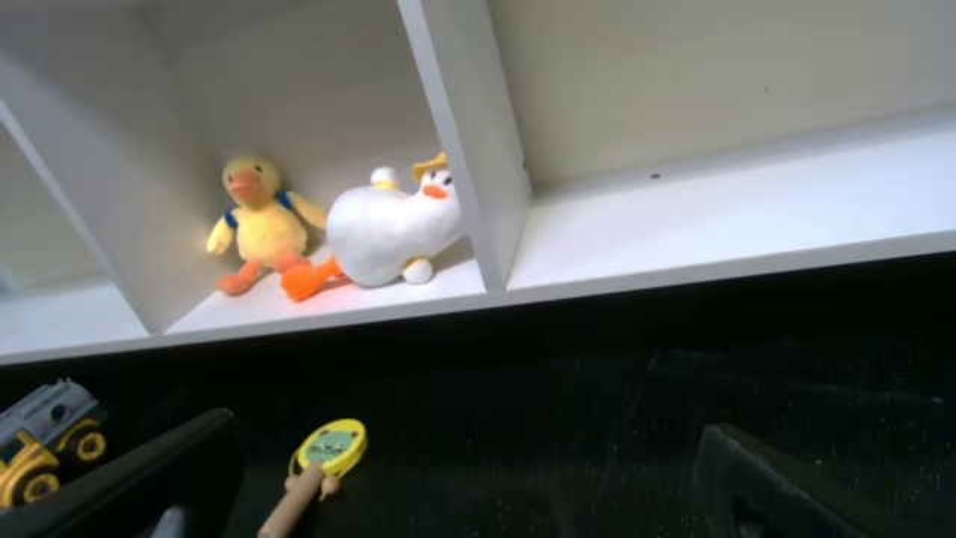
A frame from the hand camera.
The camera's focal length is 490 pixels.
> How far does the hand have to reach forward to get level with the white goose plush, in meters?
About 0.25 m, forward only.
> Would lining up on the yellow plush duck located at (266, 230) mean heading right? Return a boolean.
false
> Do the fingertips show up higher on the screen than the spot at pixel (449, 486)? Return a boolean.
True.
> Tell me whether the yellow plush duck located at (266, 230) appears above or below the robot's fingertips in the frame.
The yellow plush duck located at (266, 230) appears above the robot's fingertips in the frame.
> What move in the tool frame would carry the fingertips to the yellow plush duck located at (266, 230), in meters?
The gripper should go 0.20 m left, 0.11 m down and 0.35 m forward.
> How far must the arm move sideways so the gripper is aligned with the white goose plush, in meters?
Approximately 0.07 m left.
